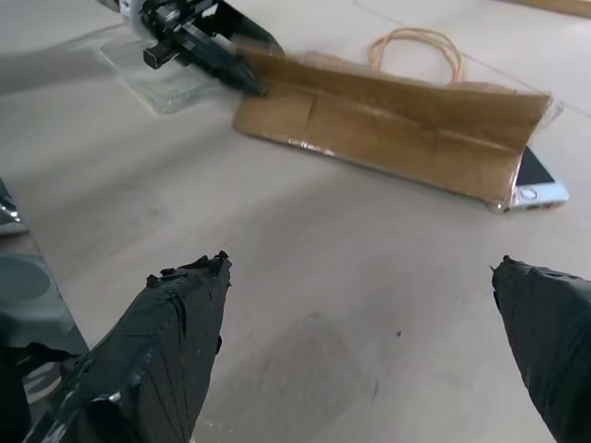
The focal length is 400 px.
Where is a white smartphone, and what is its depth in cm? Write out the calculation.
Position in the image: (536, 190)
Endpoints: (516, 180), (561, 204)
Size in the image = sqrt((561 - 516)^2 + (204 - 180)^2) = 51 px
Actual size: about 2.9 cm
Depth = focal length * actual size / size in the image = 400 * 2.9 / 51 = 22.7 cm
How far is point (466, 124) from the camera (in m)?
0.25
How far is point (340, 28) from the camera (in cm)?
40.6
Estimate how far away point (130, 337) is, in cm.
6.3
